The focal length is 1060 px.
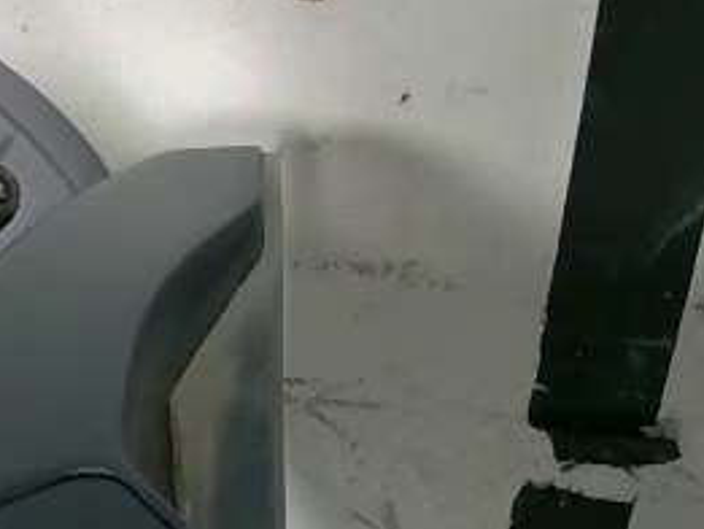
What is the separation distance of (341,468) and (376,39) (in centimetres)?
7.6

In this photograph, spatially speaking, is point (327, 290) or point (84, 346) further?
point (327, 290)

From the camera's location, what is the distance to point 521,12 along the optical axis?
144 millimetres

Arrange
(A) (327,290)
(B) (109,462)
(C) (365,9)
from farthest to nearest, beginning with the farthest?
(A) (327,290), (C) (365,9), (B) (109,462)

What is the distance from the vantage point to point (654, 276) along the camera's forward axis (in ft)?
0.52

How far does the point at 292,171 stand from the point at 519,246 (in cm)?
3.6

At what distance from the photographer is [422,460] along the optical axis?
0.593 ft

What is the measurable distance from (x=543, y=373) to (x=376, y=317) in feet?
0.09

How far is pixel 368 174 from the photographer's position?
15.9 cm

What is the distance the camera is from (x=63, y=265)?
0.309 feet

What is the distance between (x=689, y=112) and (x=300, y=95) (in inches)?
2.10

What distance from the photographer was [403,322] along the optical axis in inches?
6.66

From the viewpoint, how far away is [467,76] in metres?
0.15

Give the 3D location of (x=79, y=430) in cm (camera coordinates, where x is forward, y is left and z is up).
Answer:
(7.8, 2.1, -1.2)

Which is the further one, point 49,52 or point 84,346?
point 49,52

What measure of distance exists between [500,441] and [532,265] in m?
0.03

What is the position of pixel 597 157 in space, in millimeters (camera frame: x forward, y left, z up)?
(151, -34, 15)

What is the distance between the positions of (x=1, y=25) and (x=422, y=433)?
3.72 inches

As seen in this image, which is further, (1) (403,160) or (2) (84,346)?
(1) (403,160)

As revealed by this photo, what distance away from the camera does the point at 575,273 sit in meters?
0.16

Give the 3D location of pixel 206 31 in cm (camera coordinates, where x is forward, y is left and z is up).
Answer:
(15.3, 2.1, 3.4)

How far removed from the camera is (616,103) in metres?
0.15

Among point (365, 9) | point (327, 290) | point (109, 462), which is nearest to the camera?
point (109, 462)
